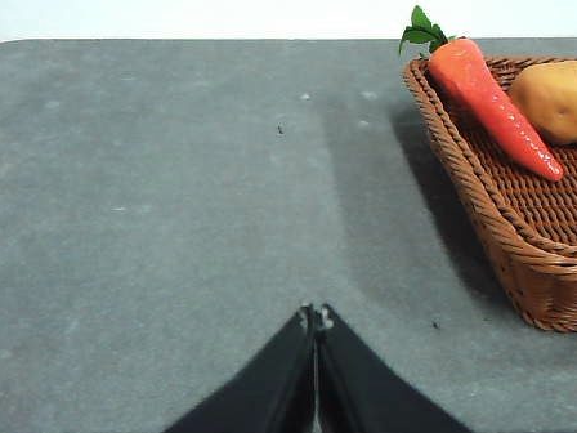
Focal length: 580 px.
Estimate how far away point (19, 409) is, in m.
0.255
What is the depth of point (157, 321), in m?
0.302
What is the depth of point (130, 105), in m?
0.541
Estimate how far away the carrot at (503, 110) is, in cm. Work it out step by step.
Real size: about 16.6 cm
Endpoints: (412, 22), (562, 167)
Size in pixels = sqrt((562 - 412)^2 + (167 - 22)^2) = 209 px
Distance from the camera = focal length * real size / size in pixels = 580 * 16.6 / 209 = 46.1 cm
